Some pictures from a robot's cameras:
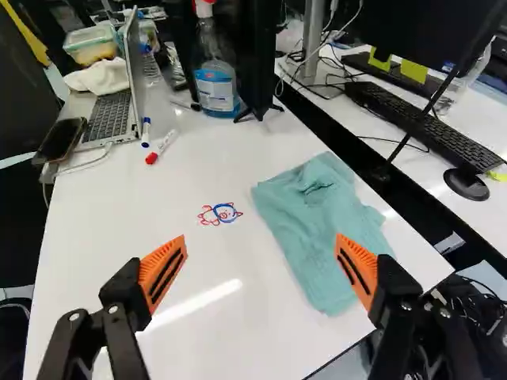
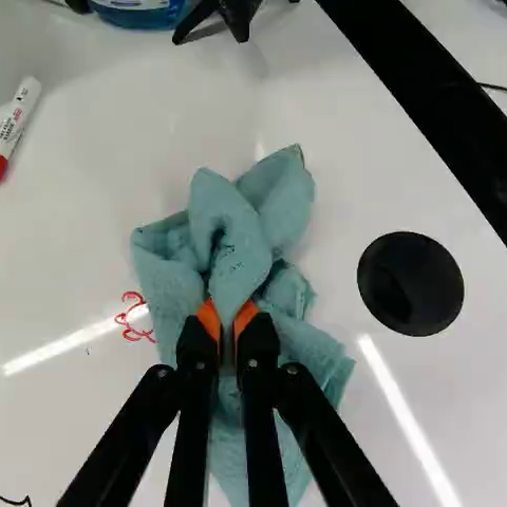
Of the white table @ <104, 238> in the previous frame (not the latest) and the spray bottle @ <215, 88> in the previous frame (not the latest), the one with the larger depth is the spray bottle.
